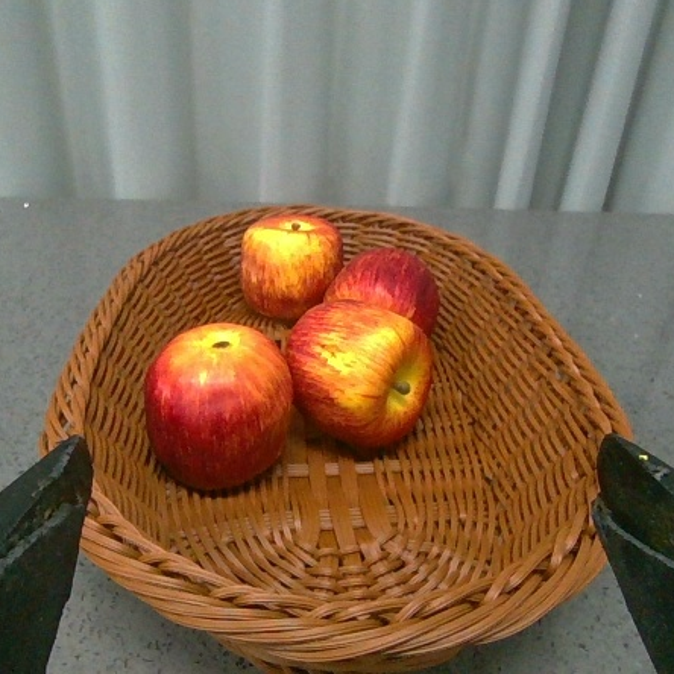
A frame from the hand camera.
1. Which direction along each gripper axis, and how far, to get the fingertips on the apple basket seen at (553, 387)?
116 millimetres to the right, 94 millimetres down, 143 millimetres forward
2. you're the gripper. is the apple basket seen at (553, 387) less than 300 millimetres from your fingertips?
yes
